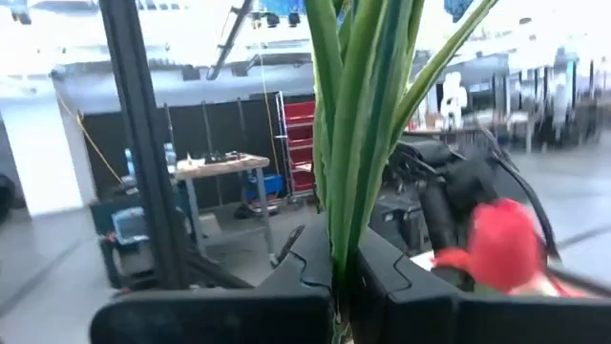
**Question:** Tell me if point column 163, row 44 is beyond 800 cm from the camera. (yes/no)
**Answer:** No.

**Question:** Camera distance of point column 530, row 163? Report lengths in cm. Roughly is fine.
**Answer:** Point column 530, row 163 lies at roughly 483 cm from the camera.

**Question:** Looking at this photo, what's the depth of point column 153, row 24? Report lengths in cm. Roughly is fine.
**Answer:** The distance from the camera to point column 153, row 24 is 352 cm.

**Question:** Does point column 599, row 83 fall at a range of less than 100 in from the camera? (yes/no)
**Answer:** No.

